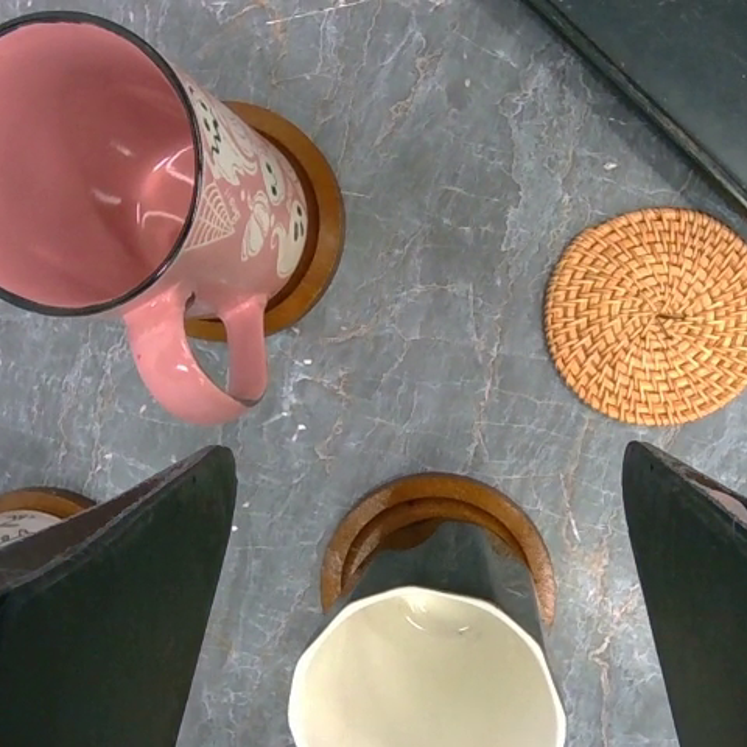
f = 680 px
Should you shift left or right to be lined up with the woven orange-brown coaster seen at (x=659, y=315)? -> right
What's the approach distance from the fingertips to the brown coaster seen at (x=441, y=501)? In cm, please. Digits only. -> 7.0
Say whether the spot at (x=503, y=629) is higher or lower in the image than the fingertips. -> lower
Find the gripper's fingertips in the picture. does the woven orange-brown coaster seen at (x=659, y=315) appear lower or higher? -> higher
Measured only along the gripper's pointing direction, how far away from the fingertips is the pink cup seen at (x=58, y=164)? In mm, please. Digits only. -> 134
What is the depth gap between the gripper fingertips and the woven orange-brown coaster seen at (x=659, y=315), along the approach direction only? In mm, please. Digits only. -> 128
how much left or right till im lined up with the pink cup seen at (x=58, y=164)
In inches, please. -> left 5.3
